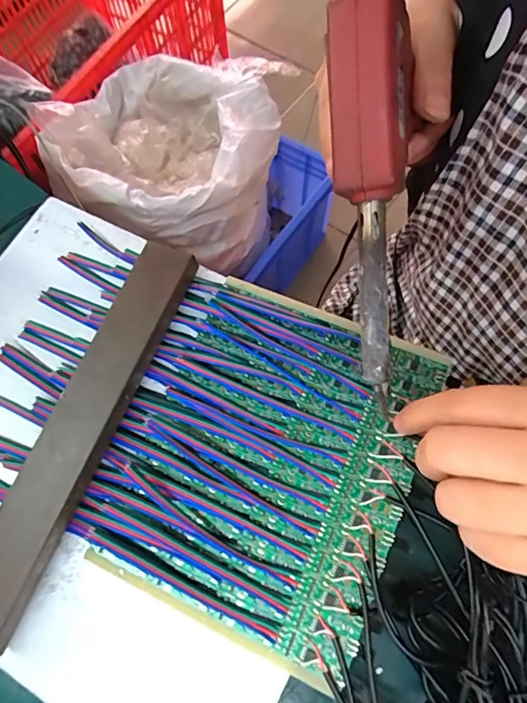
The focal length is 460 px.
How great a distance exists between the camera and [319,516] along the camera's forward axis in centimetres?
22.5

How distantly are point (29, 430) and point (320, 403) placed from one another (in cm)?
15.4

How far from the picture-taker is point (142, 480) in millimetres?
232

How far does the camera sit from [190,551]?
0.725 feet

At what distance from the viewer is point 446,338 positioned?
0.29 meters

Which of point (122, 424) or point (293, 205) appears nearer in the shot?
point (122, 424)

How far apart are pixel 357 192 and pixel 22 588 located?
22.8 centimetres

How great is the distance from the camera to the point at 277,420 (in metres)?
0.24

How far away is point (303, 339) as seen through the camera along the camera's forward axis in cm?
25.5

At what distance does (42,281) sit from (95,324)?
0.04m

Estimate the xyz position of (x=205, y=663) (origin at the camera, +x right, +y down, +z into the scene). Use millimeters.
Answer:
(-26, 140, 209)

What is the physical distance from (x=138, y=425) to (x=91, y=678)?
114 mm

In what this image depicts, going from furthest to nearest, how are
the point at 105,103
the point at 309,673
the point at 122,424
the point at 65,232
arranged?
1. the point at 105,103
2. the point at 65,232
3. the point at 122,424
4. the point at 309,673

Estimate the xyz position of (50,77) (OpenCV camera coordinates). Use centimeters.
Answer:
(-59.9, -77.0, 126.8)

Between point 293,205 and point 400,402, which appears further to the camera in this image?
point 293,205

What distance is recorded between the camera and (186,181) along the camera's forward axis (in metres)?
0.76

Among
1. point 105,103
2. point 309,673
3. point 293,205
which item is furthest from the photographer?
point 293,205

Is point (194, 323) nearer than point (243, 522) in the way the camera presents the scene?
No

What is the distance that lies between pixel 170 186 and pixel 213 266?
14.9 cm

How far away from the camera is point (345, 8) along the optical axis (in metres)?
0.19

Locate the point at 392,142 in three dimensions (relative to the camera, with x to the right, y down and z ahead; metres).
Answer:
(0.052, -0.085, 0.189)

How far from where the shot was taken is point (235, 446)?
237mm

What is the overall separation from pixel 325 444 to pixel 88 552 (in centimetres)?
12.8
